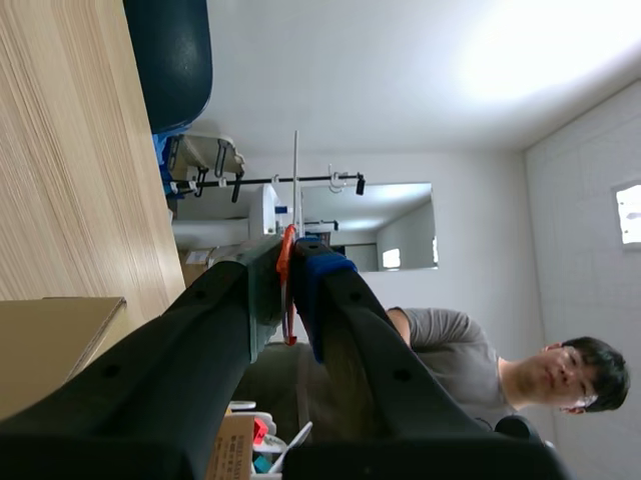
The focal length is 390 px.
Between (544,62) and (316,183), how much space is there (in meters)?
1.460

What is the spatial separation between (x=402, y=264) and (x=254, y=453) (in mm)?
2441

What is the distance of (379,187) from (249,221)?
3.090 feet

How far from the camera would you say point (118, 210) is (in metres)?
0.398

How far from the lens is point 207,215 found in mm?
2419

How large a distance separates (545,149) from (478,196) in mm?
511

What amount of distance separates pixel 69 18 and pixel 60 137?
104 millimetres

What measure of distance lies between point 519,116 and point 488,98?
349 mm

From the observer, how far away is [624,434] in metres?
2.039

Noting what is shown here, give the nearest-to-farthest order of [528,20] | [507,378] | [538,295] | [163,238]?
[163,238], [507,378], [528,20], [538,295]

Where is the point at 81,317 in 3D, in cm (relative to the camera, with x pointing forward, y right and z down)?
(17.1, -10.8, 3.5)

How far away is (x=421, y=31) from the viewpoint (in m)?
1.476

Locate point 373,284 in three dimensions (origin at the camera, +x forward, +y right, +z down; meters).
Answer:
(2.705, 0.321, 0.323)

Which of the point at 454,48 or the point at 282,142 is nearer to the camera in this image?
the point at 454,48

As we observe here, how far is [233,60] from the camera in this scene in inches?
62.56

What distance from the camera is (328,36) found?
148.1cm

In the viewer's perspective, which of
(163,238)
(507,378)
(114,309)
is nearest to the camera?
(114,309)

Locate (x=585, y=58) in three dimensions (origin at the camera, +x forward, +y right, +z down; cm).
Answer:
(168.7, 113.1, -78.5)

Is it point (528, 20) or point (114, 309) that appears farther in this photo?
point (528, 20)

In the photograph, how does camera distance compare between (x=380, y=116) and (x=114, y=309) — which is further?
(x=380, y=116)

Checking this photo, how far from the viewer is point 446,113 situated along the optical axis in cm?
216.0

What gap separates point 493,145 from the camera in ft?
8.719

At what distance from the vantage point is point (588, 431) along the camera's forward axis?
2.291m
